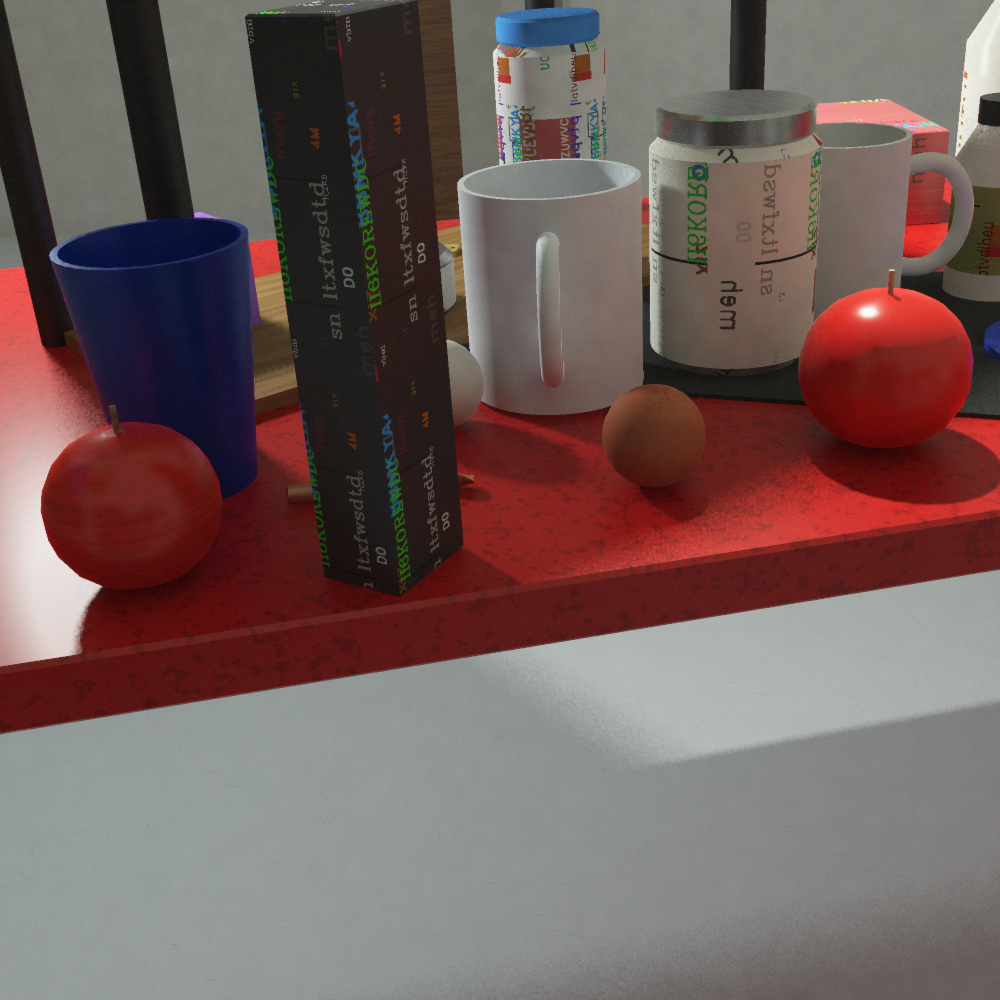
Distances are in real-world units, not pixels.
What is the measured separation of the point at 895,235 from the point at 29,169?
47.4cm

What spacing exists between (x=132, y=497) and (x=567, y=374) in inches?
8.88

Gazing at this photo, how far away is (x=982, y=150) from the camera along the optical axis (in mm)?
682

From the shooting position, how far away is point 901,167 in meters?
0.65

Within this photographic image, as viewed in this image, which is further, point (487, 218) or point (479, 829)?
point (479, 829)

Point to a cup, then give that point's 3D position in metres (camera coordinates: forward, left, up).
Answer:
[170,331], at (0.497, 0.130, 0.066)

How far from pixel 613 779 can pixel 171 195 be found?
3.290 ft

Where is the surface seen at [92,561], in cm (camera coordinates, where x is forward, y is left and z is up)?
(45.0, 14.5, -2.2)

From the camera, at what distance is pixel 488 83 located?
3.44 meters

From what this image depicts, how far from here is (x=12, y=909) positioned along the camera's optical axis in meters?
1.29

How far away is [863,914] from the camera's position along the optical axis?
1.21 meters

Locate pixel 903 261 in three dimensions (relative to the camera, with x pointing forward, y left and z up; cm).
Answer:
(69.4, -22.2, 13.1)

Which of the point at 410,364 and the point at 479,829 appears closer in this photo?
the point at 410,364

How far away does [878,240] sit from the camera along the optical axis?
26.03 inches

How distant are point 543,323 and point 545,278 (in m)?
0.02

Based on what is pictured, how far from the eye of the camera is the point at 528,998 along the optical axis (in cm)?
114.4

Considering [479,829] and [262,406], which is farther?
[479,829]

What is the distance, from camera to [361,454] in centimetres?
44.0

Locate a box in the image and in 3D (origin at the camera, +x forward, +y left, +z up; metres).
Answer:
(361, 281), at (0.408, 0.045, 0.071)
